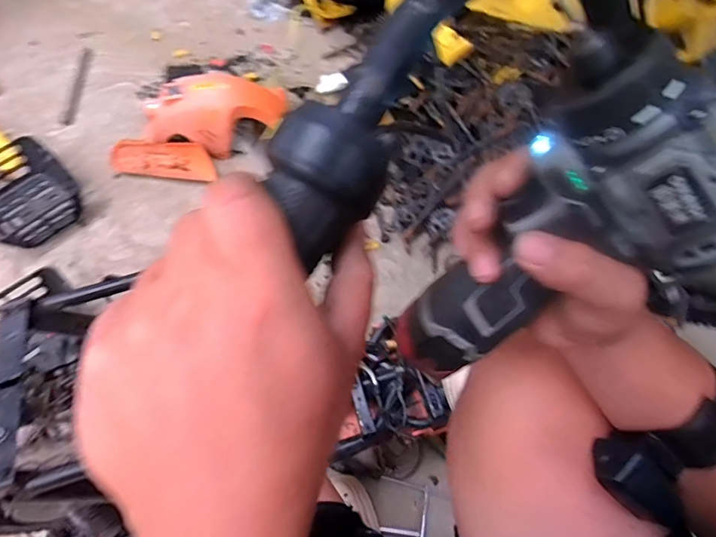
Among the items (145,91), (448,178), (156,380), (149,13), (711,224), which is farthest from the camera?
(149,13)

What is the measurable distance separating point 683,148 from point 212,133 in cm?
149.3

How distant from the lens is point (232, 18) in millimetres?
2017

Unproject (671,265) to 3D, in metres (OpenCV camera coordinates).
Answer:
(0.145, -0.001, 0.205)

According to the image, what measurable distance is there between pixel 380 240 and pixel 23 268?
1028 millimetres

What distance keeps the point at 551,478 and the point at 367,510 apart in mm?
729

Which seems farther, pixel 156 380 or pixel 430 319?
pixel 430 319

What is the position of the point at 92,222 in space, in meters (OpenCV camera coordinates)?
(-0.813, -0.142, 1.482)

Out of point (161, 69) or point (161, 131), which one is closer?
point (161, 131)

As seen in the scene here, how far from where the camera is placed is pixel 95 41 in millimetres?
1981

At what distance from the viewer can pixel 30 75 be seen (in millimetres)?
1885

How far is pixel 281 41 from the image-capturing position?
1990 millimetres

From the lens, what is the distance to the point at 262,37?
6.533 ft

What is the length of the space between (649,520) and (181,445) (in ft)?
1.061

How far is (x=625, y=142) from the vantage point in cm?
17.3

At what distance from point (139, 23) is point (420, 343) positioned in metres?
2.313

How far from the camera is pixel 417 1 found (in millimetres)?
182

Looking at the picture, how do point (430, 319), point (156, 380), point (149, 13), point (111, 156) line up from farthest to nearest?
point (149, 13)
point (111, 156)
point (430, 319)
point (156, 380)

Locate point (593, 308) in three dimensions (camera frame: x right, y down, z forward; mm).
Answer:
(117, 20, 224)

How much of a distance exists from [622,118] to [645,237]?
61 millimetres

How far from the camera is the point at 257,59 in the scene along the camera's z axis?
1932mm

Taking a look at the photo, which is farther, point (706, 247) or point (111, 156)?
point (111, 156)

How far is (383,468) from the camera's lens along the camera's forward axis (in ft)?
3.394
